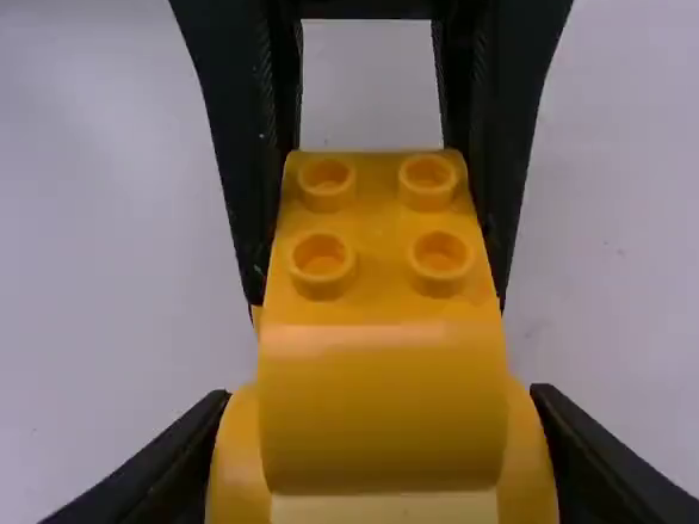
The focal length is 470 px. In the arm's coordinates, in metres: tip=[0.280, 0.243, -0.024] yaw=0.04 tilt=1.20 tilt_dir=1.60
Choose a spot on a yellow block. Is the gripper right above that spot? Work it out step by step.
Yellow block: at (383, 371)
Spot straight below the gripper: (386, 414)
Gap right in the picture ≈ -0.001 m
Gap up in the picture ≈ -0.009 m (measured in the arm's xy plane; from this camera angle, the point appears above the landing spot)
Picture right, in the arm's axes = (cos(yaw), sin(yaw)) = (cos(0.04), sin(0.04)) = (0.999, 0.040)
Picture up, in the arm's axes = (-sin(yaw), cos(yaw)) = (-0.040, 0.999)
Move = gap right × picture right + gap up × picture up = -0.001 × (0.999, 0.040) + (-0.009) × (-0.040, 0.999) = (-0.001, -0.009) m
Goal = tip + move = (0.280, 0.243) + (-0.001, -0.009) = (0.279, 0.234) m
Distance to move = √((-0.001)² + (-0.009)²) = 0.009 m
Lined up (within 0.02 m)? 0.009 < 0.02, so yes
